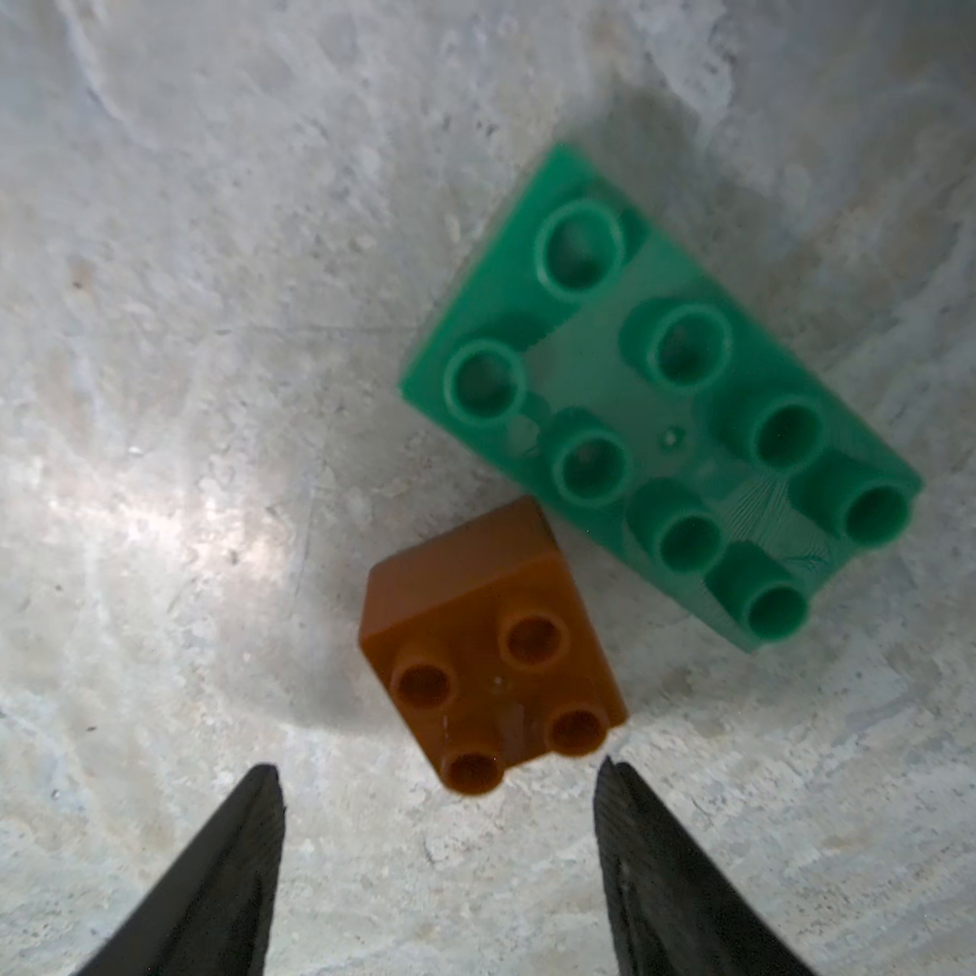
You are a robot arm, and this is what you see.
L/R of the green brick at (594, 368) w.r.t. gripper - right
in-plane offset from the gripper axis to the brown square lego brick at (481, 648) - 8 millimetres right, then 34 millimetres up
